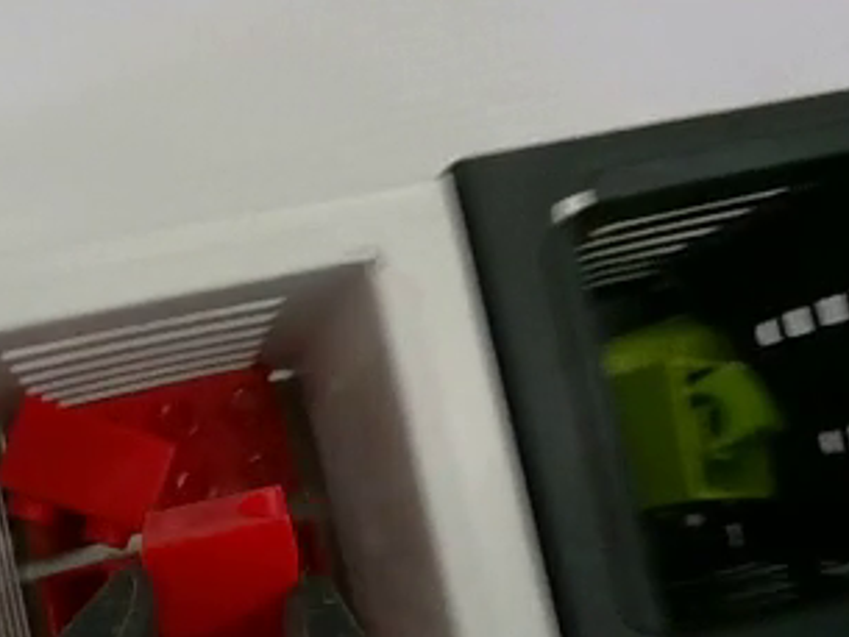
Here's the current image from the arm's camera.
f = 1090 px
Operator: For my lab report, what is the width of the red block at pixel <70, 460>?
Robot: 1.9 centimeters
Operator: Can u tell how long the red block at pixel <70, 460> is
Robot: 3.1 centimeters
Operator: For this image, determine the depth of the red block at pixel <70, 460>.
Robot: 21.8 centimeters
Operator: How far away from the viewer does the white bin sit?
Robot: 19.0 centimeters
